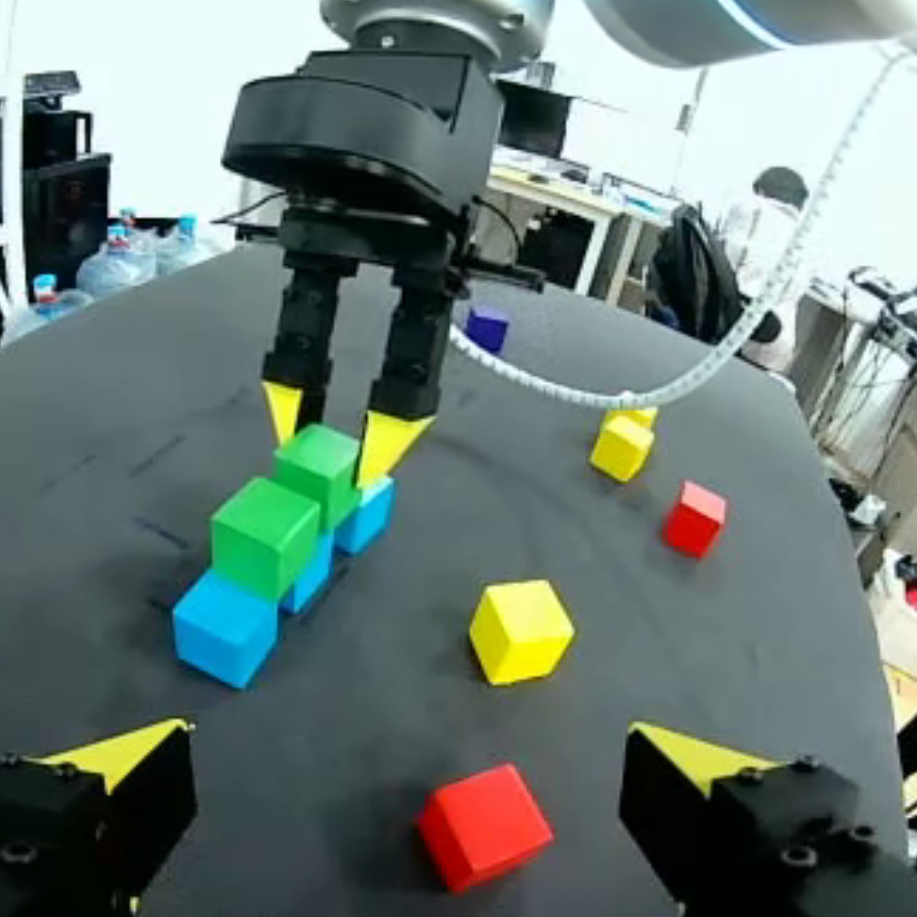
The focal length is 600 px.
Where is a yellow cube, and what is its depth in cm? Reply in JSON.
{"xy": [525, 632], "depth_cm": 22.9}
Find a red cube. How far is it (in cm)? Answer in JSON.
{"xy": [482, 825], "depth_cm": 16.5}
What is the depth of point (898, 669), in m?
1.323
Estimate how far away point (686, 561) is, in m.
0.333
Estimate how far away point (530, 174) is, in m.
2.314
